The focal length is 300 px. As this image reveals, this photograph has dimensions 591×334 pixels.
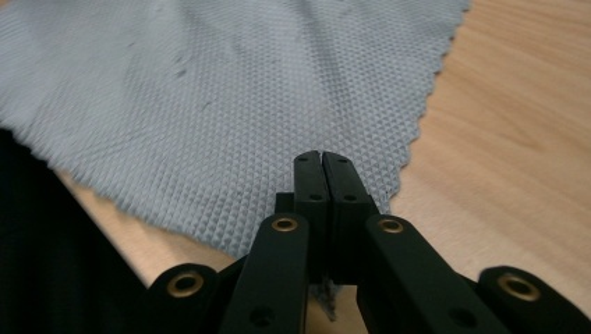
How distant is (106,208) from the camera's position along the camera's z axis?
0.358ft

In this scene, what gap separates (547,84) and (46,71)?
0.25m

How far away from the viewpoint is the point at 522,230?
0.341 feet

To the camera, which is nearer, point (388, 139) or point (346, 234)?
point (346, 234)

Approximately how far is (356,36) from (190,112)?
3.39 inches

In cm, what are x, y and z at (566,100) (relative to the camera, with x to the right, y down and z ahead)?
(11.6, -2.9, 12.8)

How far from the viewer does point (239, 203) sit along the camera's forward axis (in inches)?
3.97

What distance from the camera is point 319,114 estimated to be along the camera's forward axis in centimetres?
11.9

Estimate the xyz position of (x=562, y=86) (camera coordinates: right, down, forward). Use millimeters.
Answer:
(117, -35, 131)

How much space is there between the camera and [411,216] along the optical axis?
0.10 meters

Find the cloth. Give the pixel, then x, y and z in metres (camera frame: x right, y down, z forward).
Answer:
(230, 89), at (-0.028, -0.035, 0.135)

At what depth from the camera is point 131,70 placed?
155 millimetres

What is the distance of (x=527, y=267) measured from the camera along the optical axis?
0.323ft

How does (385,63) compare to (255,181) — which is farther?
(385,63)

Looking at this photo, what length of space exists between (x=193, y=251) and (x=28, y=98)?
12.9 cm

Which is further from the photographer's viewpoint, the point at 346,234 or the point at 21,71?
the point at 21,71

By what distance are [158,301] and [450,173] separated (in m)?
0.11

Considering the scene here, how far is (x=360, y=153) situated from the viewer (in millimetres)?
106
